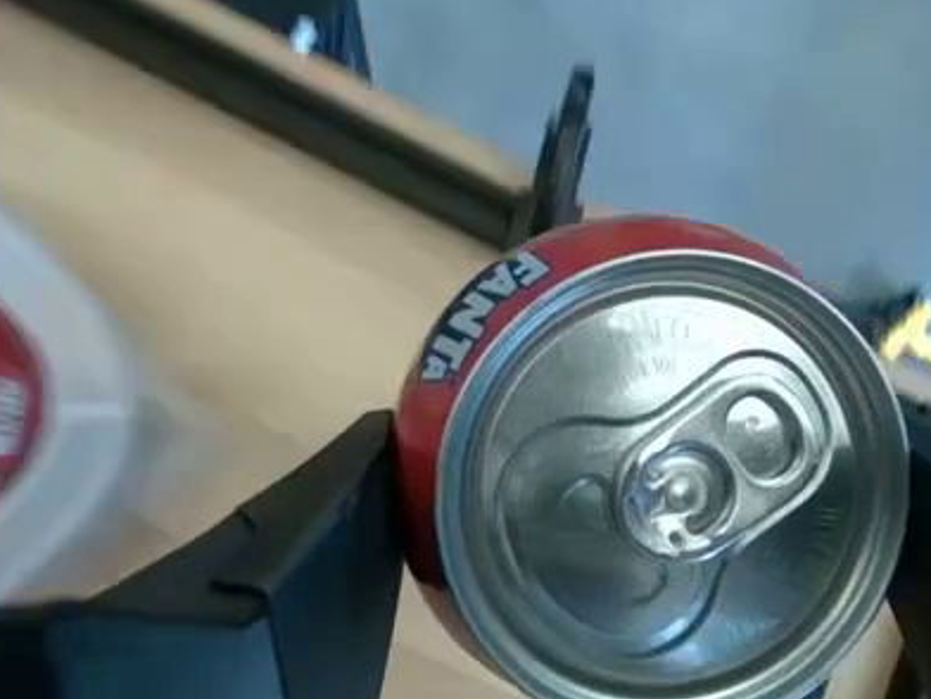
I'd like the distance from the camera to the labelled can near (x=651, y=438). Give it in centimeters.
8.6

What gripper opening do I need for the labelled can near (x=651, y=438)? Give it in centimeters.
6.0

